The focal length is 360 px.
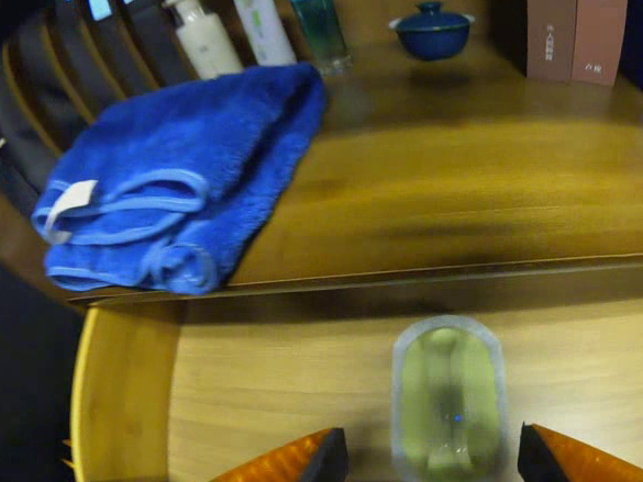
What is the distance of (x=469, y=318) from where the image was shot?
0.720 feet

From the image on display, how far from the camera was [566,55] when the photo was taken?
0.621 ft

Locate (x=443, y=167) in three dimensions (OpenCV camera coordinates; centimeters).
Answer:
(6.2, -4.6, 18.0)

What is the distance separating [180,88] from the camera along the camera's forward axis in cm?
23.7

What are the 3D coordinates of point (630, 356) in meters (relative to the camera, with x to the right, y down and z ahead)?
(0.197, 0.082, 0.158)

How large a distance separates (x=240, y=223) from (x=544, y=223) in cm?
14.3

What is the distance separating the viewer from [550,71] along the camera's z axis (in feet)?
0.68

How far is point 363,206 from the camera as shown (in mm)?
179

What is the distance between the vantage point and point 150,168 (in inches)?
6.92

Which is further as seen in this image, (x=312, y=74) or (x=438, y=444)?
(x=312, y=74)

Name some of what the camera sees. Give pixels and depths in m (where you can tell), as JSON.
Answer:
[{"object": "teal bottle", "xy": [318, 19]}, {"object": "blue lidded bowl", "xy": [432, 31], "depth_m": 0.238}, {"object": "folded blue towel", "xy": [183, 176], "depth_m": 0.158}, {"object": "countertop", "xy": [512, 181], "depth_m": 0.158}, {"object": "white bottle", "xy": [204, 33]}, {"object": "white tube", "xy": [263, 24]}]

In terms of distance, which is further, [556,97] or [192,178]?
[556,97]

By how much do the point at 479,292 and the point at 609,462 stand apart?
0.17m

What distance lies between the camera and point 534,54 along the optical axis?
202 mm

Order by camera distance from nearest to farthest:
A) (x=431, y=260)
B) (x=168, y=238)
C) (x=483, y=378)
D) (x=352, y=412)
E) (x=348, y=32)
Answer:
(x=431, y=260) → (x=168, y=238) → (x=483, y=378) → (x=352, y=412) → (x=348, y=32)

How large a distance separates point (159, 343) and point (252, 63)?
0.32m

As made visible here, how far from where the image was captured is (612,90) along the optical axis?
0.622 ft

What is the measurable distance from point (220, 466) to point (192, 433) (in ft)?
0.14
